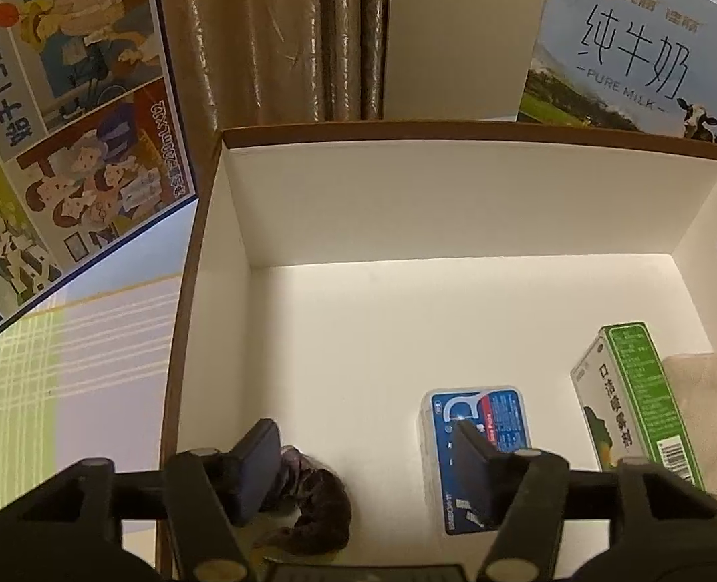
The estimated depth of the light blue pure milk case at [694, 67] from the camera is 29.2 cm.
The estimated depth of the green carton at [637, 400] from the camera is 22.5 cm.
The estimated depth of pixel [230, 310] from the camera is 26.8 cm.
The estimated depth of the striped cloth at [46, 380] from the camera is 28.5 cm.
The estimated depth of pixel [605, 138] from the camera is 26.6 cm.
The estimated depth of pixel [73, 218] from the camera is 30.5 cm.
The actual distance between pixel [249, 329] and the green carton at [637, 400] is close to 23.2 cm.
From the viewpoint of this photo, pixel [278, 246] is 32.8 cm away.
